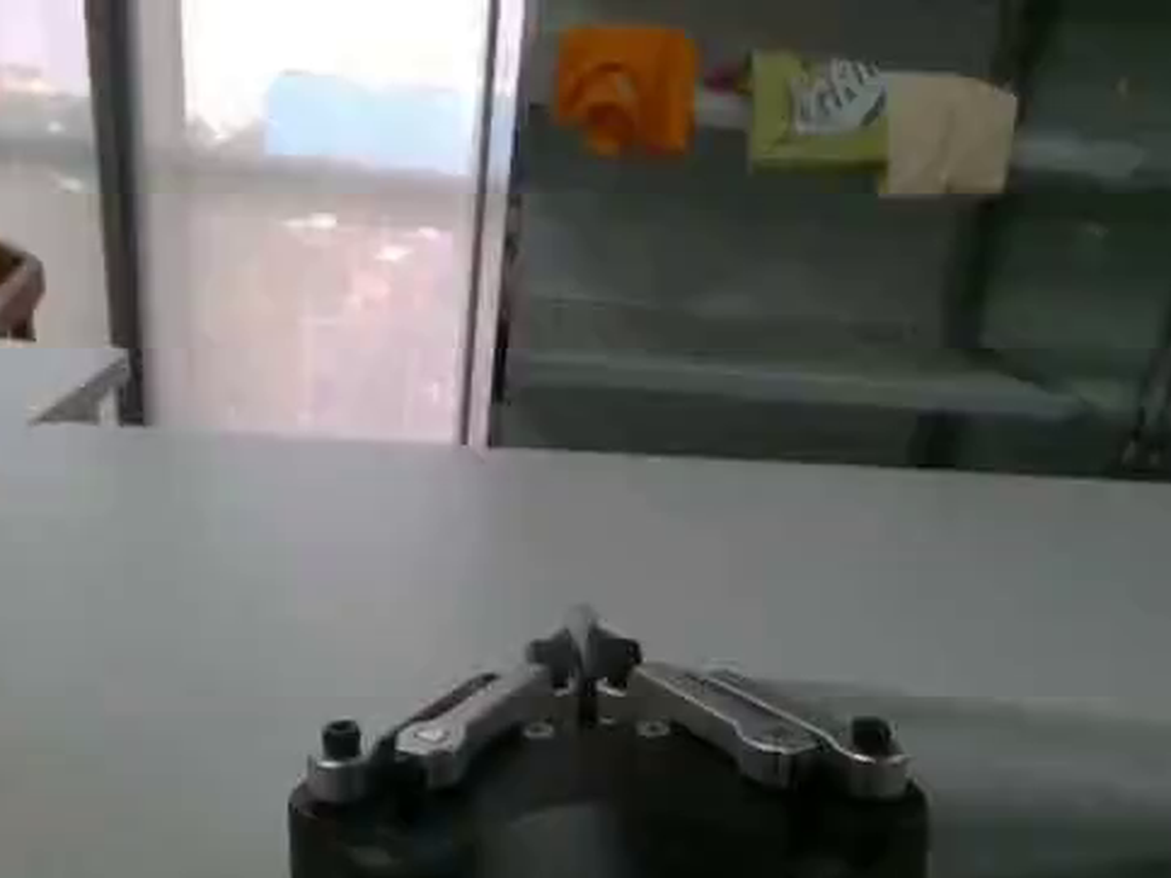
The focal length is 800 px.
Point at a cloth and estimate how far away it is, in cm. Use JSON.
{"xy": [623, 66], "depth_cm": 98.4}
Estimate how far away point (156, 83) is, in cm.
148.8
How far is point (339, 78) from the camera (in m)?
1.500
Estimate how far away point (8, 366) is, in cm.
63.6
